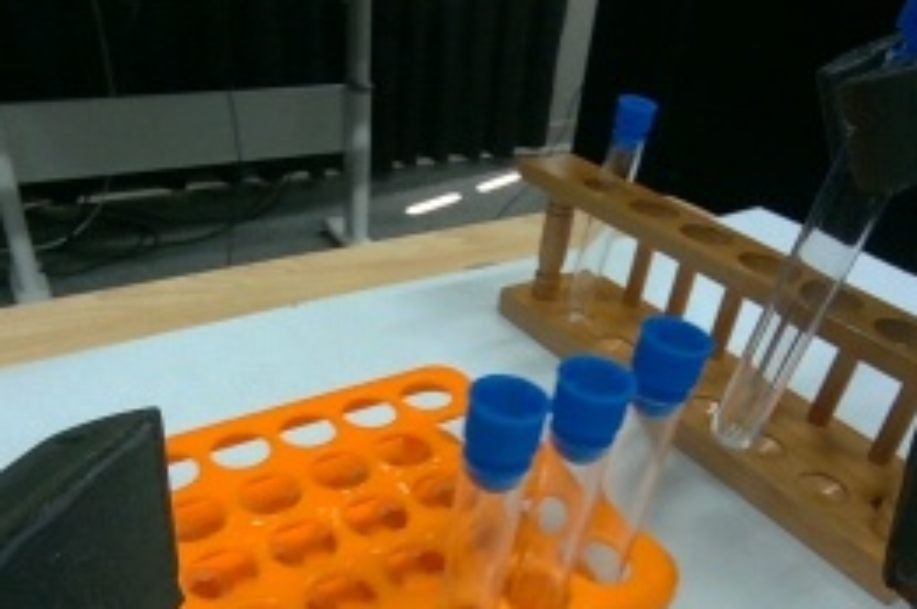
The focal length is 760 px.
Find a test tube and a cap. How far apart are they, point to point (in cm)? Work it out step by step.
Test tube: pixel (505, 400), depth ~ 14.9 cm
Cap: pixel (596, 383), depth ~ 15.6 cm
Offset across the image ~ 1.9 cm
Depth offset = 15.6 - 14.9 = 0.7 cm
Distance = sqrt(offset across the image**2 + depth offset**2) = sqrt(1.9**2 + 0.7**2) = 2.0 cm
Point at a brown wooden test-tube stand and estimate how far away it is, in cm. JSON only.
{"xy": [817, 474], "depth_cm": 30.7}
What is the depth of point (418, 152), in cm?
246.3
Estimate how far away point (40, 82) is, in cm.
170.6
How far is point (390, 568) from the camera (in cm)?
20.2
